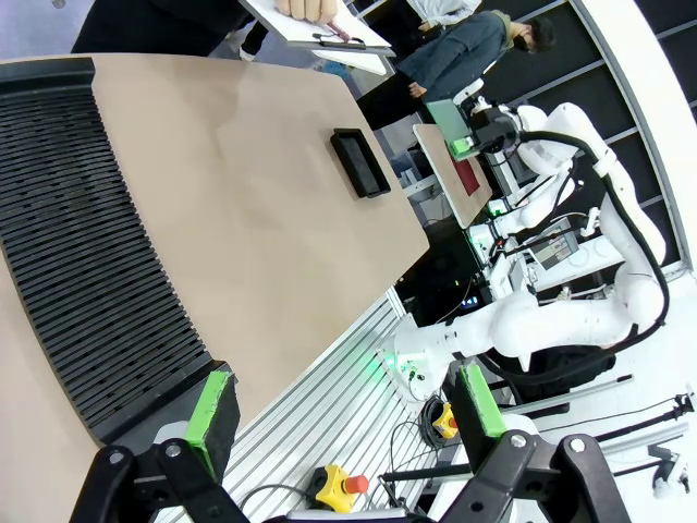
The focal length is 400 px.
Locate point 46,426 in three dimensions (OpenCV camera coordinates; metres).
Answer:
(-0.286, 0.151, 0.275)

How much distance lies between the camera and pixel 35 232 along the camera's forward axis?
1.053ft

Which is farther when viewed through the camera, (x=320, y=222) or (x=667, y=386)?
(x=667, y=386)

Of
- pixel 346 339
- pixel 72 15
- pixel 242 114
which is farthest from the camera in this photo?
pixel 72 15

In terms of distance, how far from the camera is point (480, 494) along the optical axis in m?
0.081

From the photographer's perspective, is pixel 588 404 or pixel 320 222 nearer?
pixel 320 222

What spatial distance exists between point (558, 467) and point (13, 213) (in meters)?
0.476

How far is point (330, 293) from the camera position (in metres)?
0.717

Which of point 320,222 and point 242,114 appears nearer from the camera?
point 242,114

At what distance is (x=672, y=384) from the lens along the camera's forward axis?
8.425ft

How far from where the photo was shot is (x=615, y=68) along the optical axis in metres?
3.311

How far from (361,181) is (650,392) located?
11.399 ft

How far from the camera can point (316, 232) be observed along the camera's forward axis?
0.748 metres

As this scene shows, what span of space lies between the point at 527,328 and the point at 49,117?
981mm

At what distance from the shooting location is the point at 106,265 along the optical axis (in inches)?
15.05

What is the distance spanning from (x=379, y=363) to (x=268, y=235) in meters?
0.526

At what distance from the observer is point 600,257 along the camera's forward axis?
381.6 centimetres

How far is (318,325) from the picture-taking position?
0.663 metres

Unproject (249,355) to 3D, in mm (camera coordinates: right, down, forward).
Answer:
(-135, 122, 528)

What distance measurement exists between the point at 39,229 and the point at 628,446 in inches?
50.85

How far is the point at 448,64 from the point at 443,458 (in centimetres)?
169.1

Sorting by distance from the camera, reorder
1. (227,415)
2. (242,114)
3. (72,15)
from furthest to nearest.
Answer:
1. (72,15)
2. (242,114)
3. (227,415)

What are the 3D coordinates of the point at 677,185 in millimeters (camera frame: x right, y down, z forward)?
(3736, -924, 3265)
